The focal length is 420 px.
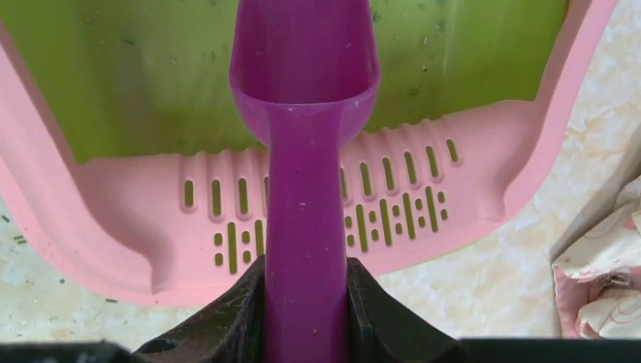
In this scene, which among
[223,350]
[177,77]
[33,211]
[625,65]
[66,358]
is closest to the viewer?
[66,358]

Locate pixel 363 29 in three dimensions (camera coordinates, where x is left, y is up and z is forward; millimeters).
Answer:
(-18, 63, 178)

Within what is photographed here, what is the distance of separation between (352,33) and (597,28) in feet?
0.352

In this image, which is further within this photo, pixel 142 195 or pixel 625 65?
pixel 625 65

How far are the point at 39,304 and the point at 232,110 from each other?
0.191 m

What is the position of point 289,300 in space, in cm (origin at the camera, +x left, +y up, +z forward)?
(0.8, -3.0, 10.6)

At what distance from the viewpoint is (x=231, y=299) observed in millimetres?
99

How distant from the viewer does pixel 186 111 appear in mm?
264

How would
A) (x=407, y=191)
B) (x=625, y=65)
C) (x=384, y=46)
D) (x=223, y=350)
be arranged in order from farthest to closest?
(x=625, y=65), (x=384, y=46), (x=407, y=191), (x=223, y=350)

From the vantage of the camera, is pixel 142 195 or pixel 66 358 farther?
pixel 142 195

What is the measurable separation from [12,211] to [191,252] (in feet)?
0.248

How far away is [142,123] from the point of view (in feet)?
0.850

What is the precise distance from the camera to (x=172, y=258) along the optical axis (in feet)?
0.610

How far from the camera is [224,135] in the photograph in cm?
27.5

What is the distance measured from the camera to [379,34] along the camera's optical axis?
0.278 m

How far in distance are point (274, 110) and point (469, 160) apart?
4.70 inches

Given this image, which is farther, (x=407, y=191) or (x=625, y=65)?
(x=625, y=65)

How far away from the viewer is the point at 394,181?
21.2cm

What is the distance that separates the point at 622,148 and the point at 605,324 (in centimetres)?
15.6

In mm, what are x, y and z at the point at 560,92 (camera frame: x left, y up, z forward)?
(-113, 42, 198)

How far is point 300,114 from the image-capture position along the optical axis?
0.140m

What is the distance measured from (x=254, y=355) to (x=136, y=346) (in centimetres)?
27.5

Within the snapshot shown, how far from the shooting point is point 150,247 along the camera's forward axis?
17.9 cm
